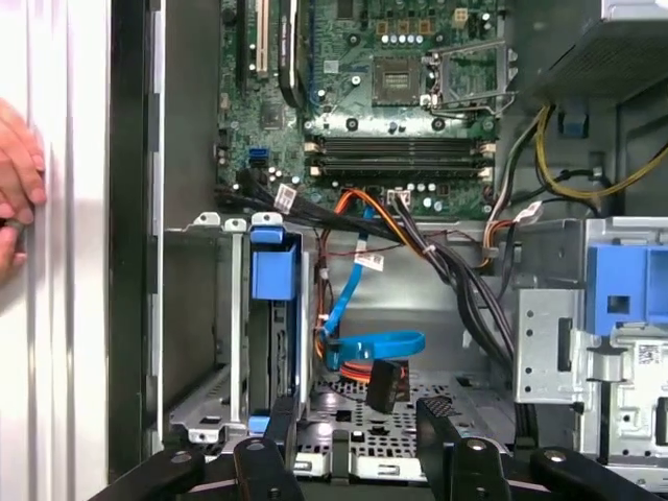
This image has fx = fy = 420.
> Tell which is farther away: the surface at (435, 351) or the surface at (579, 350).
the surface at (435, 351)
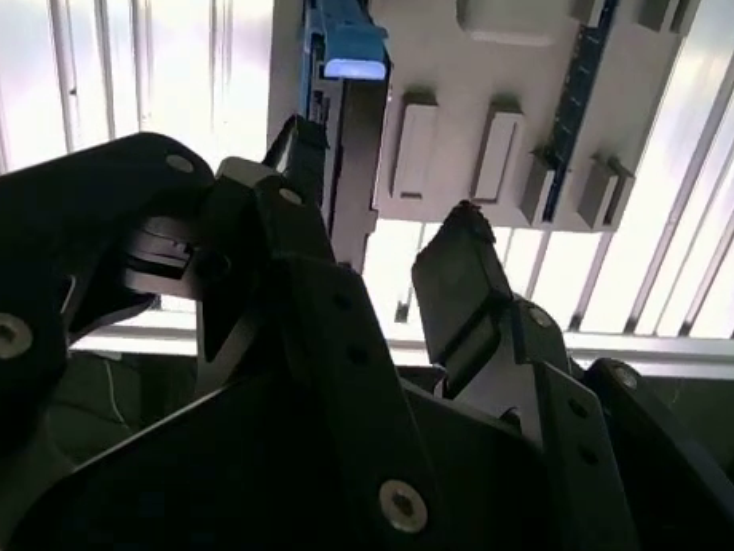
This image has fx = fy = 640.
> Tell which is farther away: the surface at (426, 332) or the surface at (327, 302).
the surface at (426, 332)
